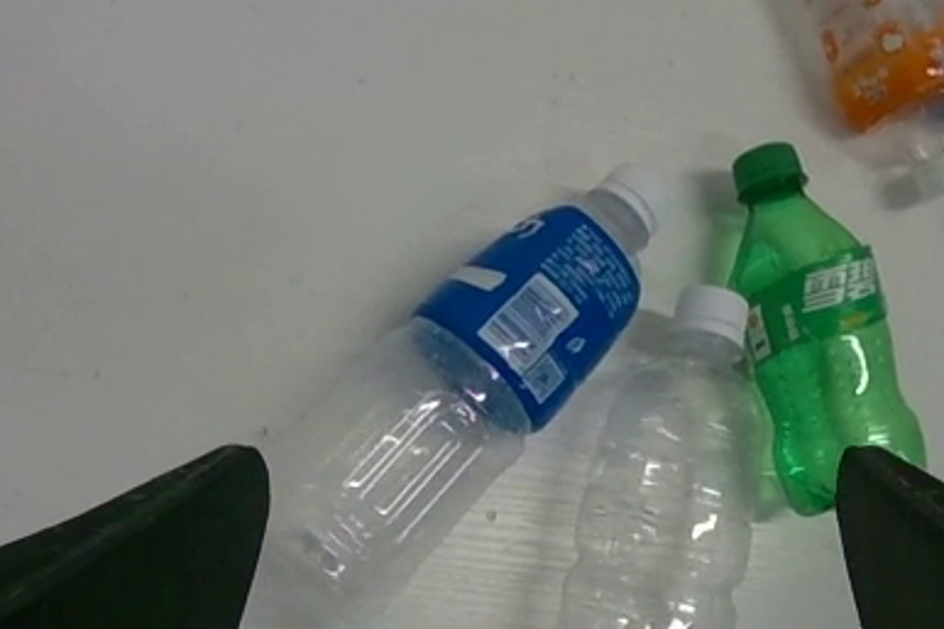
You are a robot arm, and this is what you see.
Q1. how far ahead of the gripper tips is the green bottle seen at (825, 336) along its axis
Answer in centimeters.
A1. About 16.7 centimeters.

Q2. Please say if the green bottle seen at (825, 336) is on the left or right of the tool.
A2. Right.

